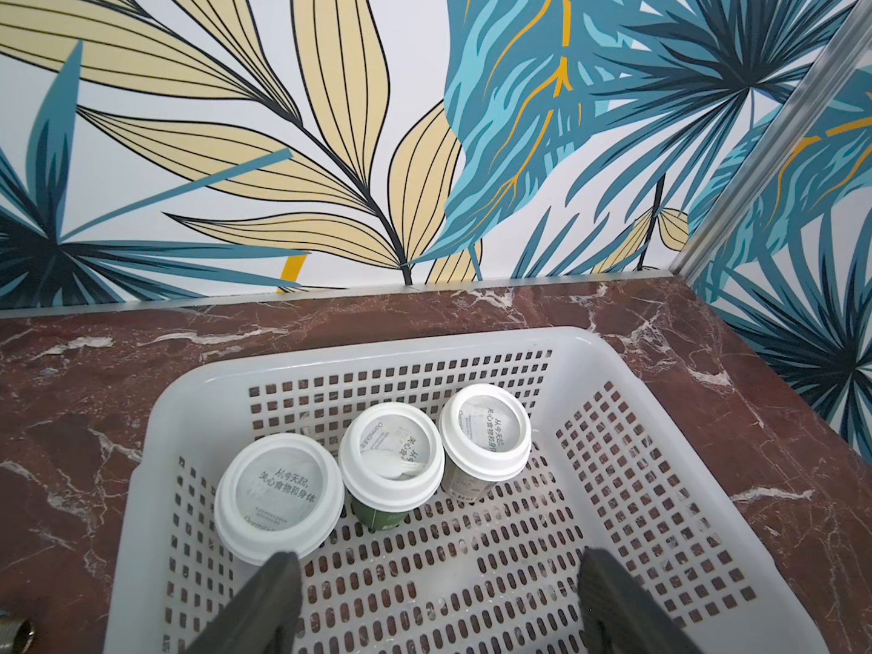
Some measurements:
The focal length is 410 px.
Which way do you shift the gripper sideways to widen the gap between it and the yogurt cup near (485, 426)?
Left.
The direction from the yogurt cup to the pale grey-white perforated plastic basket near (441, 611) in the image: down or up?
Down.
